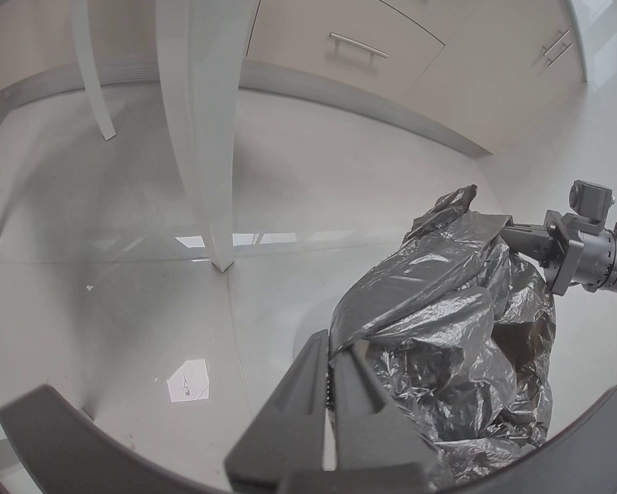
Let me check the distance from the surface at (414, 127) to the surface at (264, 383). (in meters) 0.929
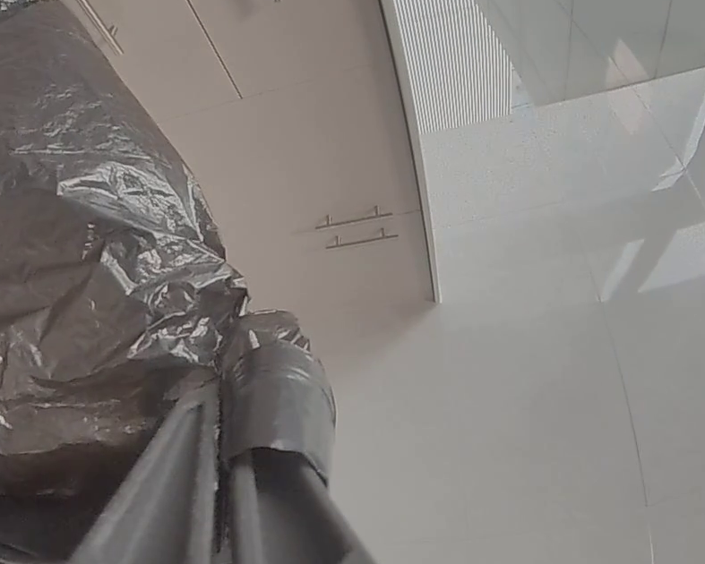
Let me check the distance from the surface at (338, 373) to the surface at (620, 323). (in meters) 0.700
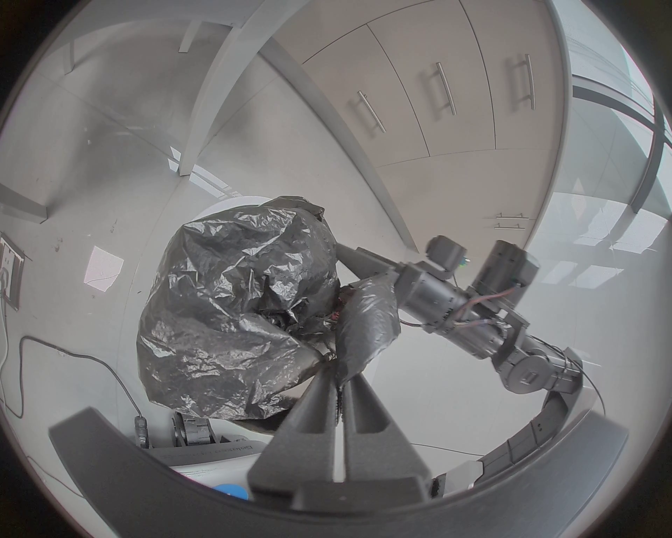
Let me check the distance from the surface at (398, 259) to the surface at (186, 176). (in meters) 1.211
